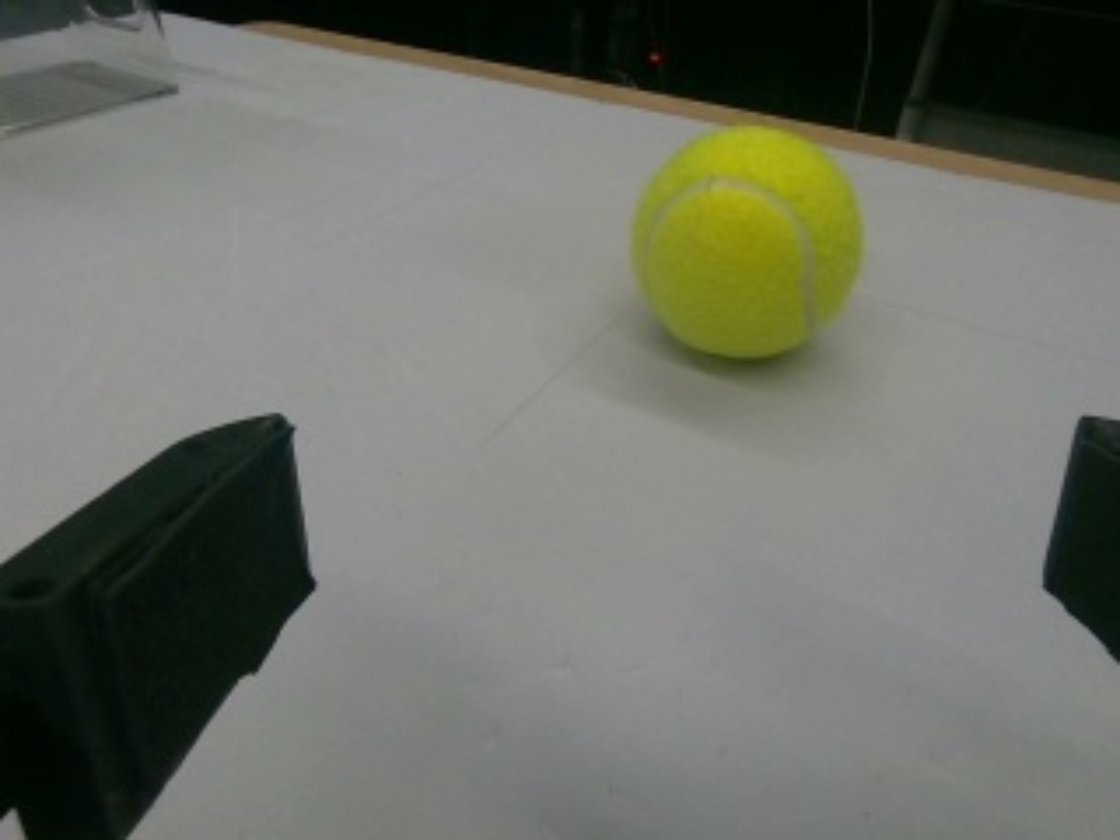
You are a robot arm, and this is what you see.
* **the tennis ball seen at [750, 236] real width:** 0.062 m.
